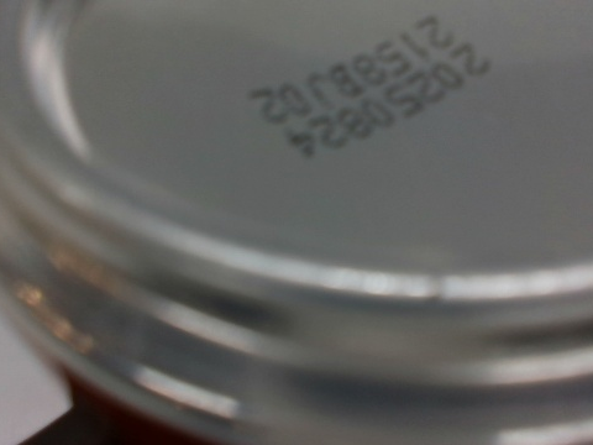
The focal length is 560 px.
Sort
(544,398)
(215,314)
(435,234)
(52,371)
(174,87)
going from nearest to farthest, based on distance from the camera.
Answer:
1. (544,398)
2. (52,371)
3. (215,314)
4. (435,234)
5. (174,87)

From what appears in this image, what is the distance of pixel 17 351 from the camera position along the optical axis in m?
0.171

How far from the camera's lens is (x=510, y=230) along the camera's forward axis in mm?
227

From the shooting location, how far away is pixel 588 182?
250 mm

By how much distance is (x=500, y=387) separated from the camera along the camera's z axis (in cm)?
9.9

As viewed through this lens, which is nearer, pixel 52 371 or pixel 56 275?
pixel 52 371

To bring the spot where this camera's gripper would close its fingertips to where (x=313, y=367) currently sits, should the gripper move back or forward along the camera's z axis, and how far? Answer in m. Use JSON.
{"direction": "forward", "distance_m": 0.061}

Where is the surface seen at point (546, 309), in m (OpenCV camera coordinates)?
(0.091, 0.032, 0.203)

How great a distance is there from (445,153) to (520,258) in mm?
60

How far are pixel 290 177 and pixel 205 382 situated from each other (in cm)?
9.7

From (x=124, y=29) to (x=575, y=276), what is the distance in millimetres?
240

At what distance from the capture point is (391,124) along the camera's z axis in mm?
262

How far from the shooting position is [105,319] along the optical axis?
0.189m

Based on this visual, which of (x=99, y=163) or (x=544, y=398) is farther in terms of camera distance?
(x=99, y=163)

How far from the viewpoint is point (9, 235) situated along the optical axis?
8.10 inches

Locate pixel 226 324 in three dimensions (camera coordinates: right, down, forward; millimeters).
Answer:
(-24, 35, 192)

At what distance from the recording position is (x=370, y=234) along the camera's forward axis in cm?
22.1

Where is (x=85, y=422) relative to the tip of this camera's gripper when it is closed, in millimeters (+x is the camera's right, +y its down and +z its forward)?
(-38, -4, -37)

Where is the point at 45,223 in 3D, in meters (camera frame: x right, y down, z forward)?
(-0.095, 0.000, 0.211)

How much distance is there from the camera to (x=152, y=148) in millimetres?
239

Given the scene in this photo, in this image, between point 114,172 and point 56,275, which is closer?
point 56,275

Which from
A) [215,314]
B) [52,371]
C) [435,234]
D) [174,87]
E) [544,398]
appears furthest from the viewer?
[174,87]

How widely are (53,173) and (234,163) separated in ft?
0.235

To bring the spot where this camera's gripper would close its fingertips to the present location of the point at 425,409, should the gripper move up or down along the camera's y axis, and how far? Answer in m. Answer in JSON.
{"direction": "down", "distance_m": 0.027}

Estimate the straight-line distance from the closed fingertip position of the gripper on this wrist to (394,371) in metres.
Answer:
0.073

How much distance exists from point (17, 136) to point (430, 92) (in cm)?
18.9
